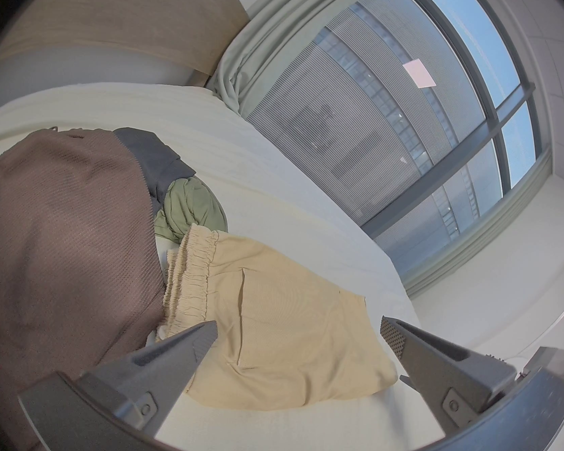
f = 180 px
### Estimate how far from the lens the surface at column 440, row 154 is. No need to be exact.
1045 mm.

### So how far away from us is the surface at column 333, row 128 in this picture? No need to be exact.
1062 mm.

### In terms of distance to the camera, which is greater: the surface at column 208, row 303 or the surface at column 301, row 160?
The surface at column 301, row 160.

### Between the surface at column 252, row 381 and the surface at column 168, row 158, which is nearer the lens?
The surface at column 252, row 381.

